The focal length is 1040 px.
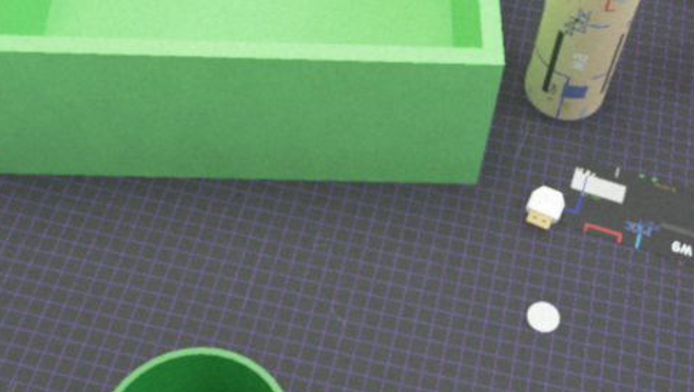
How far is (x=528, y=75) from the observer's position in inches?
26.70

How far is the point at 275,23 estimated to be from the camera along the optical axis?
718mm

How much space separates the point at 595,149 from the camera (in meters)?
0.67

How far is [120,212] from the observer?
64.0 cm

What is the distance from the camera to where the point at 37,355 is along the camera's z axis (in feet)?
1.94

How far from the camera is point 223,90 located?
578 mm

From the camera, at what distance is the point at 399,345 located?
597 mm

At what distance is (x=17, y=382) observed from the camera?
1.909ft

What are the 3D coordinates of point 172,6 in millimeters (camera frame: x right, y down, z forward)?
(-122, -132, 724)

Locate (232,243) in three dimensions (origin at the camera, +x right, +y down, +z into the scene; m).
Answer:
(-0.069, 0.029, 0.630)

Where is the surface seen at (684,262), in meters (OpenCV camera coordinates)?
(0.205, 0.040, 0.628)

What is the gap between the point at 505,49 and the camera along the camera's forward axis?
71.4 centimetres

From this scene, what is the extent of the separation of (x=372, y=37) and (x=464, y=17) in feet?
0.28
